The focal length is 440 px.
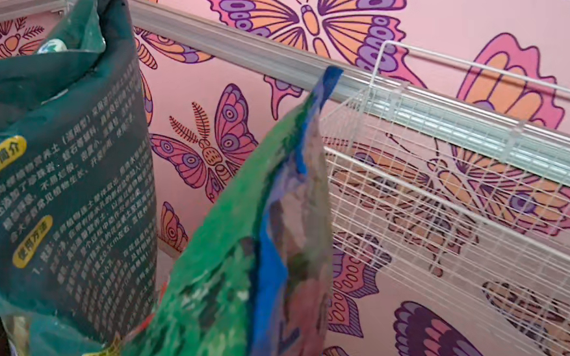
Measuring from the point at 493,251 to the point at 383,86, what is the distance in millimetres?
207

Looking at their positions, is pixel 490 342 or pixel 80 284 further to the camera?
pixel 490 342

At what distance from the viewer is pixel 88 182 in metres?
0.22

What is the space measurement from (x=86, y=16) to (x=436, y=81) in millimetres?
365

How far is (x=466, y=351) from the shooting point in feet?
1.99

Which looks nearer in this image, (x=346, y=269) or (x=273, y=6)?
(x=273, y=6)

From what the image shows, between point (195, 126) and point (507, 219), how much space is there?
0.41m

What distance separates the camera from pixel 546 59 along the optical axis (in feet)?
1.49

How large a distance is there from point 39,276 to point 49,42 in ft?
0.41

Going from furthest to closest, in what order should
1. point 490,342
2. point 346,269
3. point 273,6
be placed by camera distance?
point 346,269 → point 490,342 → point 273,6

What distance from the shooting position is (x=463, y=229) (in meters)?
0.55

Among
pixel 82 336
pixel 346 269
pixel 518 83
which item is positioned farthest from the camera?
pixel 346 269

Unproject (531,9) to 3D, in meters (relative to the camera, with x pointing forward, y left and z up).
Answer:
(0.445, -0.199, 0.133)

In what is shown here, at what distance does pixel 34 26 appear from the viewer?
25.40 inches

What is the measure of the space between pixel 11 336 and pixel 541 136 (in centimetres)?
44.9

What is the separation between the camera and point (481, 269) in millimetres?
559

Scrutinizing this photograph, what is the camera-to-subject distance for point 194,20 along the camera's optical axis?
0.58 metres

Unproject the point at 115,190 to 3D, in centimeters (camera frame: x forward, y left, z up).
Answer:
(24.6, 10.2, -0.7)

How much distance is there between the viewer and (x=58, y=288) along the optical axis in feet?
0.67

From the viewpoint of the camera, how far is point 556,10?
43.9 cm

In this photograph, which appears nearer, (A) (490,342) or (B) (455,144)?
(B) (455,144)

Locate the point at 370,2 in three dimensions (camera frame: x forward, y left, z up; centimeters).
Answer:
(49.8, -7.9, 16.9)

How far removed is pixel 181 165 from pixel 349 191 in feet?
0.92
